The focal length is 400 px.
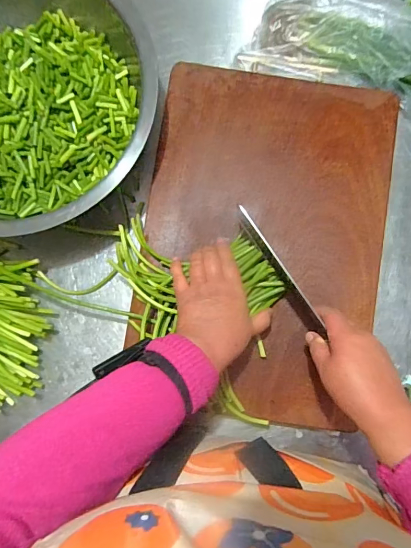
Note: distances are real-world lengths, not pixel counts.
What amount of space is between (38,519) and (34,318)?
34.8cm

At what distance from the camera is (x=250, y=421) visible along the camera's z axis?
51.3 cm

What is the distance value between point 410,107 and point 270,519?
22.27 inches

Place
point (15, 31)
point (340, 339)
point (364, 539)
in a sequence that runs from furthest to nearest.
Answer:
1. point (15, 31)
2. point (340, 339)
3. point (364, 539)

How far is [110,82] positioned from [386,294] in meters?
0.487

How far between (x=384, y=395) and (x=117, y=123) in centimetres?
48.0

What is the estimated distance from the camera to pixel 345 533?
0.231m

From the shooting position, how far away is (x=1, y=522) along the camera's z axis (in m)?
0.253

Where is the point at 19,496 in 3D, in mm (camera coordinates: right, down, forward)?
(-120, 146, 266)

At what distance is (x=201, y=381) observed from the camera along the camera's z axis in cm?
38.7

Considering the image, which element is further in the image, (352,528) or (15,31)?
(15,31)

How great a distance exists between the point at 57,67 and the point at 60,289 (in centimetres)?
29.9

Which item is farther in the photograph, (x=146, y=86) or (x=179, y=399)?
(x=146, y=86)

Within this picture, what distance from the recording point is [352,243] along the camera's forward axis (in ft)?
1.753

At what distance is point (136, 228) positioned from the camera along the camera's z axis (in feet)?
1.898

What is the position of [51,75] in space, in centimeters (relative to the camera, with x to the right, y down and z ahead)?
(-20.2, -26.3, 59.0)

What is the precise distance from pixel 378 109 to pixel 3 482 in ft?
1.960

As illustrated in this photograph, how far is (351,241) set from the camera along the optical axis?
1.756ft

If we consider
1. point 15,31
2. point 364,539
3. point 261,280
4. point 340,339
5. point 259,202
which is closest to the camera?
point 364,539

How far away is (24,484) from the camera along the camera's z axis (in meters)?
0.271

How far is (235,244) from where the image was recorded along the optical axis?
1.789ft

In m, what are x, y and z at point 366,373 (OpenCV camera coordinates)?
(0.164, 0.102, 0.385)

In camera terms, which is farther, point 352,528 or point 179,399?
point 179,399
